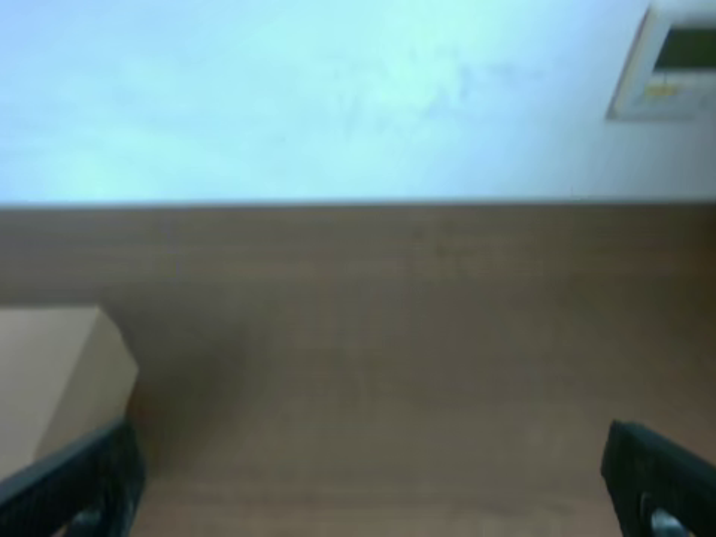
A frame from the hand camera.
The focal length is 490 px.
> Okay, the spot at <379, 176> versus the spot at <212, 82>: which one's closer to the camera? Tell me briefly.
the spot at <212, 82>
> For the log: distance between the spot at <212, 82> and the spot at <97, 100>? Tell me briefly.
14.0 centimeters
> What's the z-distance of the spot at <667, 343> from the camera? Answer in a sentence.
The spot at <667, 343> sits about 51.2 centimeters away.
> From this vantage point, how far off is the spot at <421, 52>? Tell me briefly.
53.7 centimeters.
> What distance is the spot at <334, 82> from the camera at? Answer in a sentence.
It's 56.3 centimeters away.
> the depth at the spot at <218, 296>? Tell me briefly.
About 56.7 centimeters.
